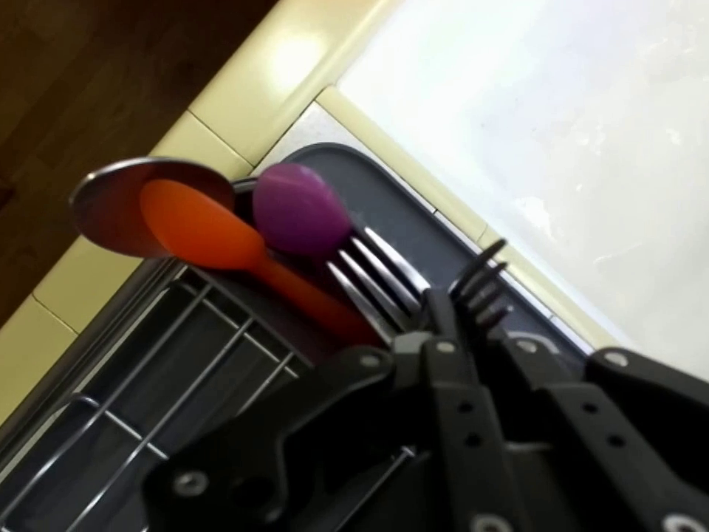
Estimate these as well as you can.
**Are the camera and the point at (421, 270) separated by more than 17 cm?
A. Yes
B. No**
A

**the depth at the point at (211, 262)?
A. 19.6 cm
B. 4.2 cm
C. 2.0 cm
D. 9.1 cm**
A

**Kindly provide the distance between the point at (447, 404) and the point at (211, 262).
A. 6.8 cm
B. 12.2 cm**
B

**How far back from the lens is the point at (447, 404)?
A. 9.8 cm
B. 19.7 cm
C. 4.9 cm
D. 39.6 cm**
A

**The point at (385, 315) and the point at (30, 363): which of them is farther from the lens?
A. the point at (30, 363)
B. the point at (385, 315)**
A

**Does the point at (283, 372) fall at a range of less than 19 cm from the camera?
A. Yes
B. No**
B

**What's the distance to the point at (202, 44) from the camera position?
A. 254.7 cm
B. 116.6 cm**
B

